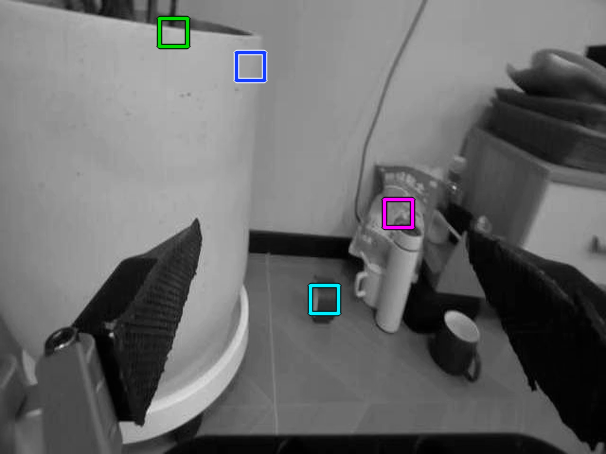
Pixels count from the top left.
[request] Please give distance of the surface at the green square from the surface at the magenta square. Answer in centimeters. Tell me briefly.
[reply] It's about 66.0 cm.
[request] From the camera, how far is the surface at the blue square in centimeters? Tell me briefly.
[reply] Roughly 40.4 cm.
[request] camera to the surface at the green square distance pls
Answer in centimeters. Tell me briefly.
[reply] Depth: 30.4 cm.
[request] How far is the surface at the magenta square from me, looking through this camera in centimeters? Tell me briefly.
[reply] That's 82.4 cm.
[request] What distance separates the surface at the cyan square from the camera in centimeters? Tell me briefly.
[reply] Estimated at 73.7 cm.
